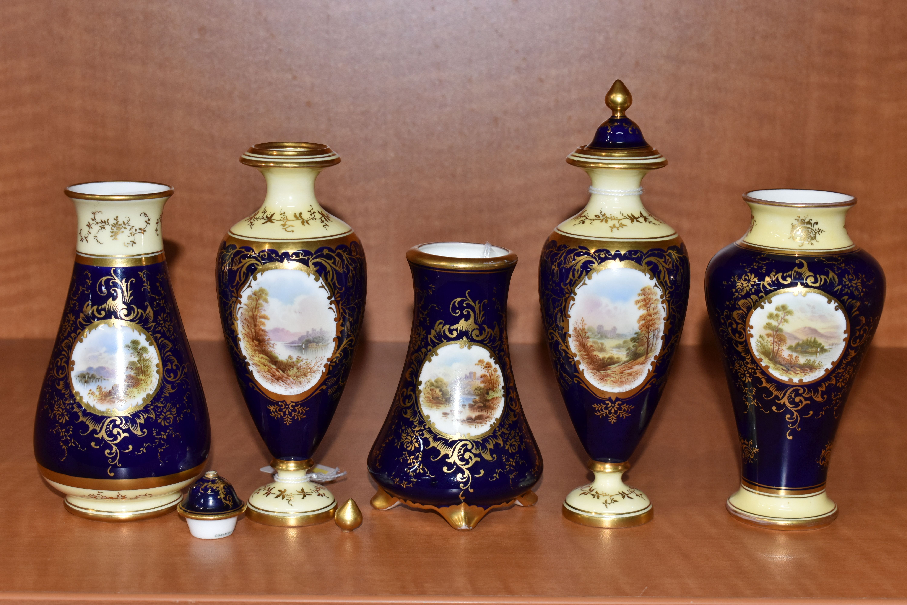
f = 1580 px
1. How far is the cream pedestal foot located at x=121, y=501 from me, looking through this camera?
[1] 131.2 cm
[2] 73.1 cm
2
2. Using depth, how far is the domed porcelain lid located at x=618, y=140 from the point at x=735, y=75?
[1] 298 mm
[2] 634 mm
1
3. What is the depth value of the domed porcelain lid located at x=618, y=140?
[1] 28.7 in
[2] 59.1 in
1
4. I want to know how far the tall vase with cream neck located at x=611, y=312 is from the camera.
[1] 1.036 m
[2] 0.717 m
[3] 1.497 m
2
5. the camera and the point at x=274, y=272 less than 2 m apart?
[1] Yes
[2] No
1
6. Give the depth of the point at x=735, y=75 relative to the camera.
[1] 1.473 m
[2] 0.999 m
2
